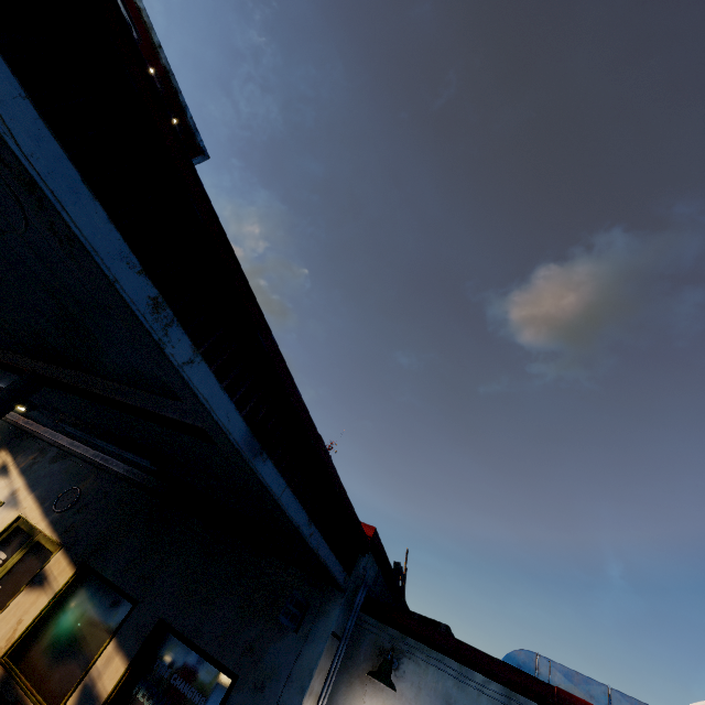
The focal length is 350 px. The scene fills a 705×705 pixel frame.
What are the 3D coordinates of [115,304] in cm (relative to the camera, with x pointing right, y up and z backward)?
(-138, 28, -205)

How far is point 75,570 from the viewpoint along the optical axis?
669 centimetres

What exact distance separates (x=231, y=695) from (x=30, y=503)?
6.79 m

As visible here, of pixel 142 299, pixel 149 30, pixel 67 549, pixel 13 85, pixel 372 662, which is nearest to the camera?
pixel 13 85

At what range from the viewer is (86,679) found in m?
5.33

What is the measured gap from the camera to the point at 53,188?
1.63 metres

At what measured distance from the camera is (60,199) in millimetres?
1654

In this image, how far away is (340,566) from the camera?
512cm

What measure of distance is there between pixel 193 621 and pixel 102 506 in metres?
3.67

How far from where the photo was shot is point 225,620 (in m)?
5.51

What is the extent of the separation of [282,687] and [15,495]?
8101 millimetres

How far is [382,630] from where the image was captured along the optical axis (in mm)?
5695

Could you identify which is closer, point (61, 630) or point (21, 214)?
point (21, 214)

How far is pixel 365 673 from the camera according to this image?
211 inches

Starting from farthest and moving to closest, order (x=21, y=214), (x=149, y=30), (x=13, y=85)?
(x=149, y=30)
(x=21, y=214)
(x=13, y=85)

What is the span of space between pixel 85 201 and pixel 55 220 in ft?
0.55

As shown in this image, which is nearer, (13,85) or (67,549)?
(13,85)

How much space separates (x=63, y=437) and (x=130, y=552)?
15.1 feet

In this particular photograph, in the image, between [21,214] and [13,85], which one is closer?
[13,85]

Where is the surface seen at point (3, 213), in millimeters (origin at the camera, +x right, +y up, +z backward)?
(-2492, 996, -2520)

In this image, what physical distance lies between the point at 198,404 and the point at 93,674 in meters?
5.99

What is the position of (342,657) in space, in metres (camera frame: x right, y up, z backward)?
(-0.16, -4.56, -5.28)

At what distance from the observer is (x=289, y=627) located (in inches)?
198
